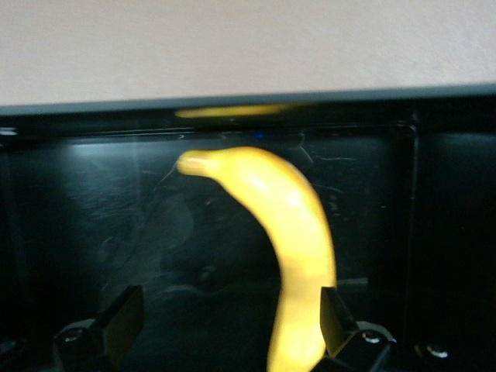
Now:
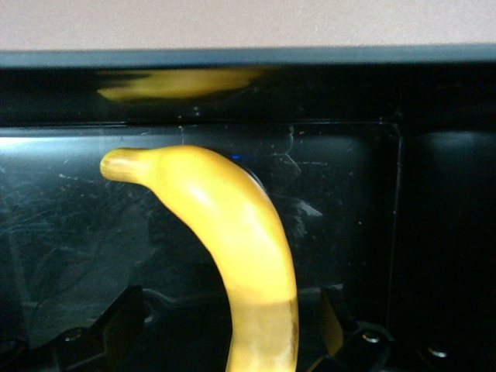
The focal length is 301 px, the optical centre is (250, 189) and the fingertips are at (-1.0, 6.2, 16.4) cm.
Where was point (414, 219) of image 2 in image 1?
[428, 203]
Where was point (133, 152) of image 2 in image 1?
[205, 152]
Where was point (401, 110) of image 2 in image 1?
[416, 115]
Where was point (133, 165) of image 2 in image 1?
[205, 162]
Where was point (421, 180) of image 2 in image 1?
[434, 171]
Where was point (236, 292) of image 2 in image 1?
[288, 259]
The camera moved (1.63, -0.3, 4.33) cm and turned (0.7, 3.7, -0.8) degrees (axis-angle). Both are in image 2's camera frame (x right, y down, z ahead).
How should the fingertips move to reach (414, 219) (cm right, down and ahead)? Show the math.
Match in image 1: (428, 203)
Lens distortion: small
Without the rotation = (428, 203) rotated by (-0.7, -3.7, 0.8) degrees = (403, 208)
Disparity in x = 403 - 414 = -11 px
Pixels from centre = 403 - 250 = 153 px
Depth = (focal length × move right - pixels from centre × move ahead) / disparity = (301 × 1.63 - 153 × 4.33) / (-11) = (490.63 - 662.49) / (-11) = -171.86 / (-11) = 15.6 cm
Right of the camera = (x - centre x) × depth / focal length = (414 - 250) × 15.6 / 301 = 8.5 cm
Down from the camera = (y - centre y) × depth / focal length = (219 - 189) × 15.6 / 301 = 1.6 cm
Offset = (right, down, depth) - fingertips = (8.5, 1.6, 15.6) - (-1.0, 6.2, 16.4) = (9.5, -4.6, -0.8) cm
Would the fingertips close on that exact spot? no
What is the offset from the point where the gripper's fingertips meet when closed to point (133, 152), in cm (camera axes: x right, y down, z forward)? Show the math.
Match in image 1: (205, 152)
Lens distortion: small
Without the rotation = (205, 152) rotated by (-0.7, -3.7, 0.8) degrees = (185, 155)
Disparity in x = 185 - 133 = 52 px
Pixels from centre = 185 - 250 = -65 px
Depth = (focal length × move right - pixels from centre × move ahead) / disparity = (301 × 1.63 - (-65) × 4.33) / 52 = (490.63 - (-281.45)) / 52 = 772.08 / 52 = 14.8 cm
Right of the camera = (x - centre x) × depth / focal length = (133 - 250) × 14.8 / 301 = -5.8 cm
Down from the camera = (y - centre y) × depth / focal length = (152 - 189) × 14.8 / 301 = -1.8 cm
Offset = (right, down, depth) - fingertips = (-5.8, -1.8, 14.8) - (-1.0, 6.2, 16.4) = (-4.8, -8.0, -1.6) cm
Would the fingertips close on that exact spot? no
